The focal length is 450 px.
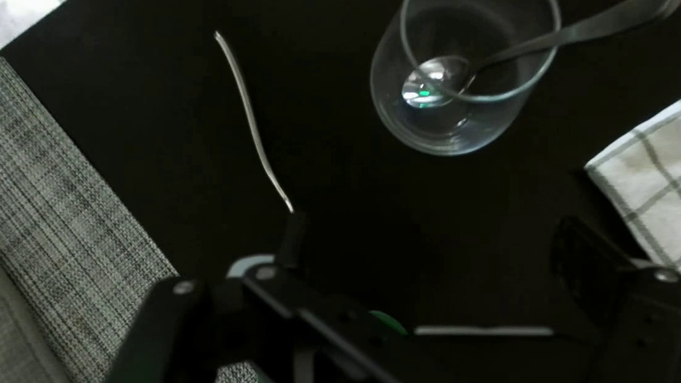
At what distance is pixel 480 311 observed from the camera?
0.293m

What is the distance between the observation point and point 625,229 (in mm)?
292

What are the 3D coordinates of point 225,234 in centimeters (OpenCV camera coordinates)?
(-7.6, 2.8, 30.1)

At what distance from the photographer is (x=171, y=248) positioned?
301 mm

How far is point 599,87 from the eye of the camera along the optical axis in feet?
0.987

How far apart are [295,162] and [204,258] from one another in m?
0.087

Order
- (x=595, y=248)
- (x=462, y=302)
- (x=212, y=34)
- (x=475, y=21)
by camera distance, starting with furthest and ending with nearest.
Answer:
(x=212, y=34) → (x=462, y=302) → (x=475, y=21) → (x=595, y=248)

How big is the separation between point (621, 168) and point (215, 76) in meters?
0.273

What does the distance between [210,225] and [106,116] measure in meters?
0.105

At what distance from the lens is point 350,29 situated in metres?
0.311

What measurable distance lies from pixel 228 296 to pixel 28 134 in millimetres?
272

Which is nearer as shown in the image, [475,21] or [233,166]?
[475,21]

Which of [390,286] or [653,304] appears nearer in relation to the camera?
[653,304]

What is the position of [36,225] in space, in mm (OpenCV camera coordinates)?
(-202, 22, 303)

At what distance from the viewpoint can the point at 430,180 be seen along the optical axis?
0.987 feet

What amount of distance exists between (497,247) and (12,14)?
132.1 centimetres

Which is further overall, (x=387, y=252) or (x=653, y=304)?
(x=387, y=252)

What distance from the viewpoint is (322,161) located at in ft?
0.997

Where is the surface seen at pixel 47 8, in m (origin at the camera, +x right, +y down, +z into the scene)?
(-0.726, -0.455, 1.122)

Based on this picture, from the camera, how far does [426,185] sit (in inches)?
11.84

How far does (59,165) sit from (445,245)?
0.863ft

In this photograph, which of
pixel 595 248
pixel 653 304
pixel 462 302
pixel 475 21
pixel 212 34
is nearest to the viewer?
pixel 653 304

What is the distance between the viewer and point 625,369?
75 millimetres
